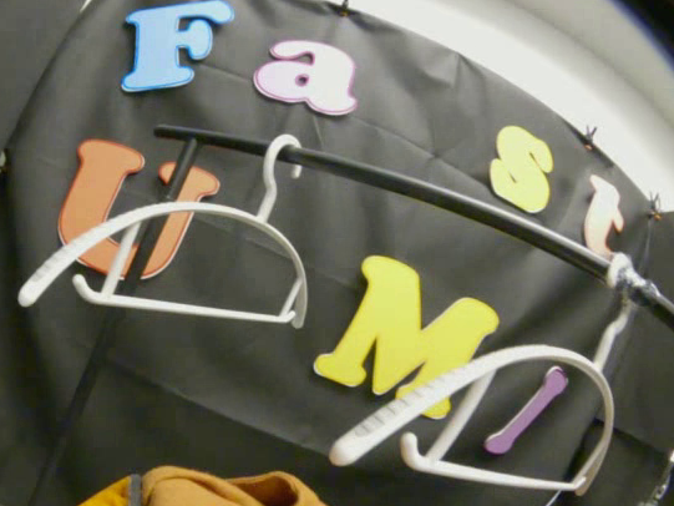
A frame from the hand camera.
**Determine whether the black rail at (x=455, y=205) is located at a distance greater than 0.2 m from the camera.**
yes

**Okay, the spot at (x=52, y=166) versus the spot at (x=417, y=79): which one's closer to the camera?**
spot at (x=52, y=166)

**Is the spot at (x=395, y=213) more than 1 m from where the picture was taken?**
no

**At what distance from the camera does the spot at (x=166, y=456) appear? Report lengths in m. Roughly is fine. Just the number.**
0.64

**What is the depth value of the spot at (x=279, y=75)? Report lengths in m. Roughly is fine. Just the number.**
0.80

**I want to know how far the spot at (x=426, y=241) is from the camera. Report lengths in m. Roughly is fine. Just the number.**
0.81

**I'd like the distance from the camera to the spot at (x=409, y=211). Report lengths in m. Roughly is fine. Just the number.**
0.80

